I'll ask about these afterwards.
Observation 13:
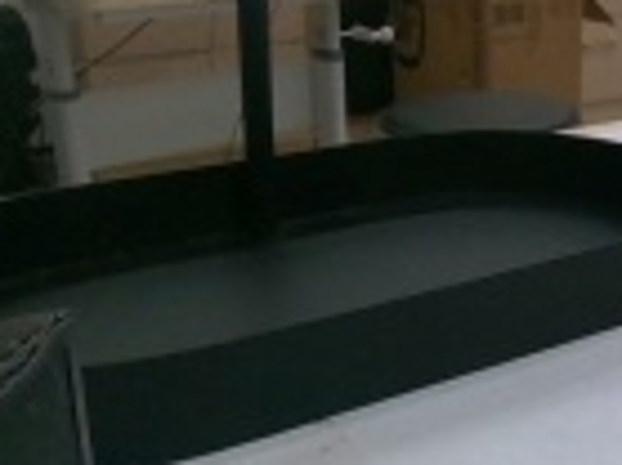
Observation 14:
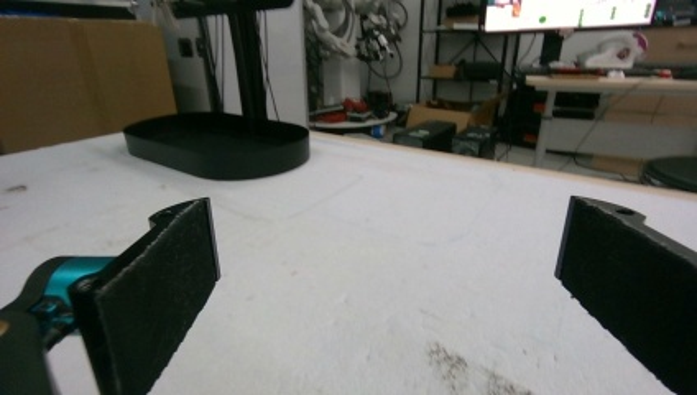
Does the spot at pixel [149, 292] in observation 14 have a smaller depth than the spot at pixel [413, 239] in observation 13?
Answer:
Yep
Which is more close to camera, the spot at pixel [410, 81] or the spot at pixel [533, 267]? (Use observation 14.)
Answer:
The spot at pixel [533, 267]
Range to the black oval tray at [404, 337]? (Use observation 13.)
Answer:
26.7 cm
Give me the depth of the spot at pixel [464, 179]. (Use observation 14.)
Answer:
37.0 cm
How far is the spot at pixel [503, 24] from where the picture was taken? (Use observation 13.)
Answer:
230.4 cm
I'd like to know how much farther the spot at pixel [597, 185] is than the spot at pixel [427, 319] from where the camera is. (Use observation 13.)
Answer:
14.7 cm
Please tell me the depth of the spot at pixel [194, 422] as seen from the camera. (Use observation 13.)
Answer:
24.8 cm
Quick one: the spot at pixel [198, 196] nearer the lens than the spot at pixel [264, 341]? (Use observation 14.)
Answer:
Nope
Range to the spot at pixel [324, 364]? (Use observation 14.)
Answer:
16.6 cm
